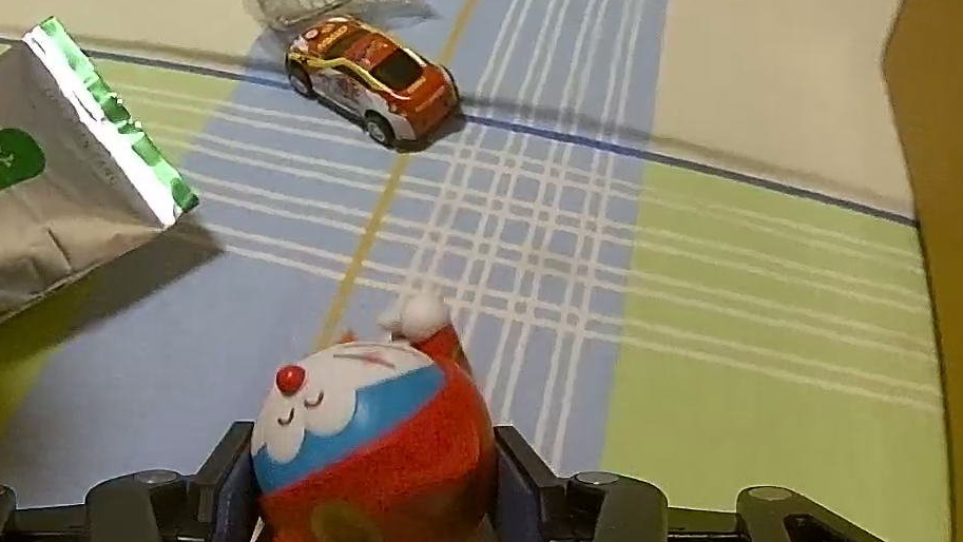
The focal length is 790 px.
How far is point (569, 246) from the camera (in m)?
0.23
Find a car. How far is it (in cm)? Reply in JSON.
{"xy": [343, 60], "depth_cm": 25.2}
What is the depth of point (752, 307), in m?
0.21
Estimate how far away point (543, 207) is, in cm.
23.4
